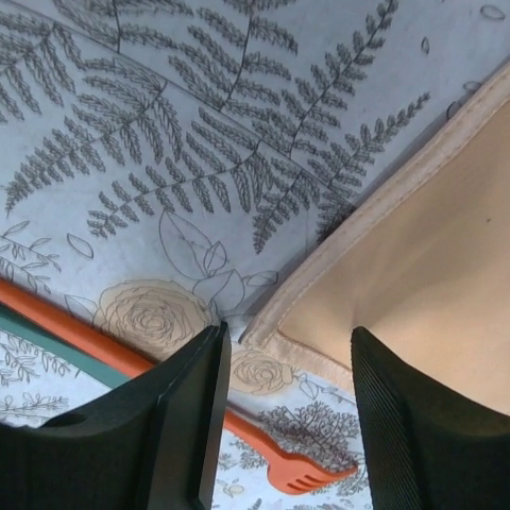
Input: Give the horizontal offset in the image from the fingertips to the orange fork near (296, 477). (Unit: inches)
Output: right 0.2 in
Input: Let me know the depth of the orange fork near (296, 477). (Unit: inches)
Output: 7.6 in
